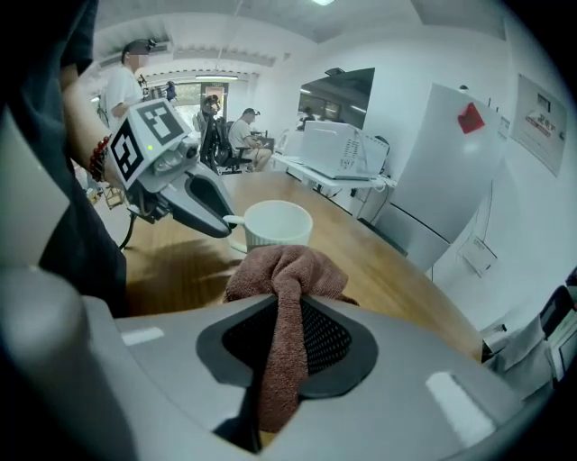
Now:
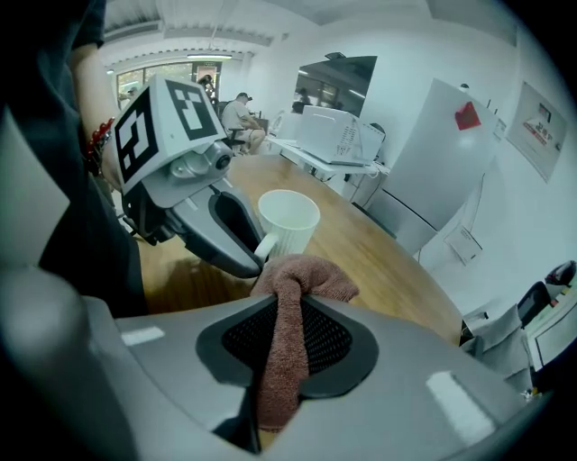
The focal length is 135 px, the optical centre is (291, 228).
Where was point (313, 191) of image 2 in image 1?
[314, 206]
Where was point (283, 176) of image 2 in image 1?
[284, 191]
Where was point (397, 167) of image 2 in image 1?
[403, 180]
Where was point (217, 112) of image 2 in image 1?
[225, 131]
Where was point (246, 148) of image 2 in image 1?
[253, 166]
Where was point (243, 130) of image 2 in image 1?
[250, 148]
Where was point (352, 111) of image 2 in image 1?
[354, 125]
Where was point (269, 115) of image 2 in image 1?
[274, 134]
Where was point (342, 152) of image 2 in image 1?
[345, 166]
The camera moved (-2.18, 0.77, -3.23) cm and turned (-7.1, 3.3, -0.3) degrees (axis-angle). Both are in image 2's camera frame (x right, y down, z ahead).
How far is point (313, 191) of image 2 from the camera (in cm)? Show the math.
In image 1: (314, 206)
Lens distortion: small
Corrected for the turn = (314, 206) rotated by (7.1, -3.3, 0.3) degrees = (307, 189)
Parallax in x = 307 - 313 = -6 px, too small to triangulate
Estimated depth ≈ 44.9 cm
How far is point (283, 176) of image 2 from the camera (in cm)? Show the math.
In image 1: (284, 191)
Lens distortion: small
Corrected for the turn = (284, 191) rotated by (7.1, -3.3, 0.3) degrees = (276, 172)
Parallax in x = 276 - 283 = -7 px, too small to triangulate
Estimated depth ≈ 49.4 cm
